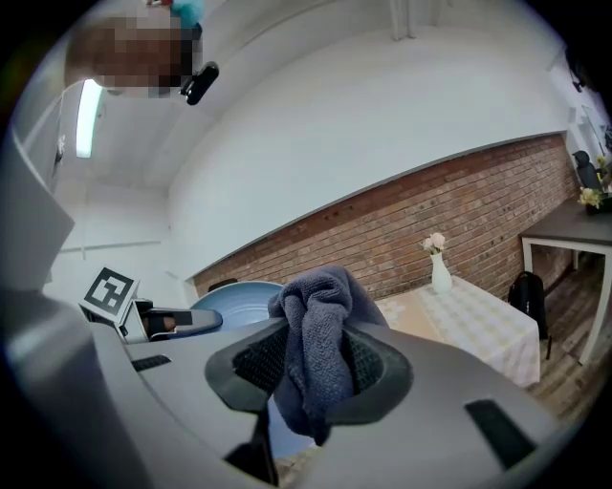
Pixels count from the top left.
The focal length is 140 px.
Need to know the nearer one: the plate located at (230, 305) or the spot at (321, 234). the plate located at (230, 305)
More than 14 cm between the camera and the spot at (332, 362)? nope
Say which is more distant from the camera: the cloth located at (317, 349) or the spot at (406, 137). the spot at (406, 137)
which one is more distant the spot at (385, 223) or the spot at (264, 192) the spot at (264, 192)
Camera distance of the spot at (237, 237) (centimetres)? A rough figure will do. about 134 cm
